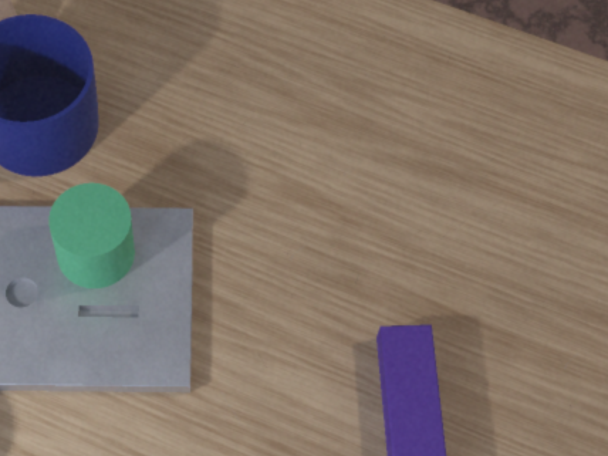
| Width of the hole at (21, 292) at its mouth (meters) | 0.021 m |
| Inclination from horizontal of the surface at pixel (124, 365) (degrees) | 0° |
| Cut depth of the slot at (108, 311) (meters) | 0.007 m |
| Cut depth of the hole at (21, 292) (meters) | 0.006 m |
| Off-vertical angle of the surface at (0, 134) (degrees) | 1° |
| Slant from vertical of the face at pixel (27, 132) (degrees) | 1° |
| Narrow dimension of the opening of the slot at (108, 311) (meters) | 0.008 m |
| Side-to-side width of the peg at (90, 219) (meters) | 0.052 m |
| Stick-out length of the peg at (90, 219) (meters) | 0.051 m |
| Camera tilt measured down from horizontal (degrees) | 64° |
